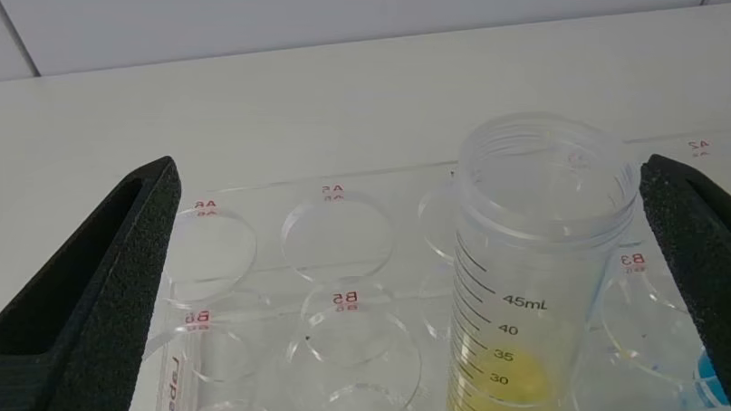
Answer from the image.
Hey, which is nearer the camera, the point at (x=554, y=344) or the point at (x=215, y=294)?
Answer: The closer one is the point at (x=554, y=344).
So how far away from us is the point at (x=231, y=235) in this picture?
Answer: Somewhere near 25.3 cm.
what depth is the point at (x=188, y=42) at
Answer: Depth: 32.9 cm.
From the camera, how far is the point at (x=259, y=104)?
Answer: I'd say 30.8 cm.
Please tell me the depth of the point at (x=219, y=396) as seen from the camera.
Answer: 20.5 cm, roughly.
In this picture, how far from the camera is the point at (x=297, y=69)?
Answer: Estimated at 32.7 cm.
